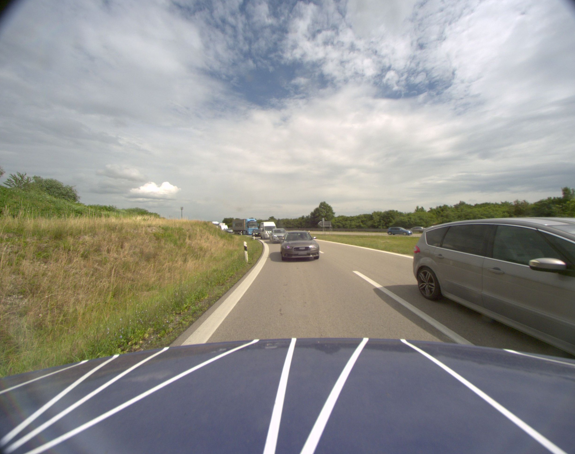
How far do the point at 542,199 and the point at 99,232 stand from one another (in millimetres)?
70586

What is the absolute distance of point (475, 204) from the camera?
6475 cm

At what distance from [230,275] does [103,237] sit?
5.93m

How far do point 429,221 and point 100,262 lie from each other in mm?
69697

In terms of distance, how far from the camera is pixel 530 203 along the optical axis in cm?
4586

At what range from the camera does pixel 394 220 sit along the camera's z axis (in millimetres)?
66249

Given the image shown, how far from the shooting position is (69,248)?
7109 millimetres

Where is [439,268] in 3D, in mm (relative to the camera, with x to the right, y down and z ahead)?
(2823, 762, 3809)

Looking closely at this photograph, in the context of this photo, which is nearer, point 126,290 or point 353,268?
point 126,290

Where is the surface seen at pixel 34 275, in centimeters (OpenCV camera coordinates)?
(-640, 123, 559)

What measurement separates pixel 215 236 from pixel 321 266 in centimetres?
1714

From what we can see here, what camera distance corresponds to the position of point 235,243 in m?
24.5

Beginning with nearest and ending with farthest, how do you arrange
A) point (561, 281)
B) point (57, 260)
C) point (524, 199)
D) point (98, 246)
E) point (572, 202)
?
point (561, 281) < point (57, 260) < point (98, 246) < point (572, 202) < point (524, 199)

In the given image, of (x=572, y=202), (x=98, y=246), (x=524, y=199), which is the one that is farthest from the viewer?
(x=524, y=199)

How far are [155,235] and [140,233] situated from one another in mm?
957

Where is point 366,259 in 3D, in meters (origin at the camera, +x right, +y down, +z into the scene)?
(4.15, 1.67, 10.89)

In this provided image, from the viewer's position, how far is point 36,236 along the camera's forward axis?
24.3 ft

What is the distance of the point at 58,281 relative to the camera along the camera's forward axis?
5.75m

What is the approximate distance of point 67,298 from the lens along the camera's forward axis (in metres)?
5.38

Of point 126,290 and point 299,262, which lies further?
point 299,262

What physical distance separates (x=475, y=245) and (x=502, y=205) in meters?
79.9

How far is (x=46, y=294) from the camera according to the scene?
206 inches

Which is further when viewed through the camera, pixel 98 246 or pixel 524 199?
pixel 524 199
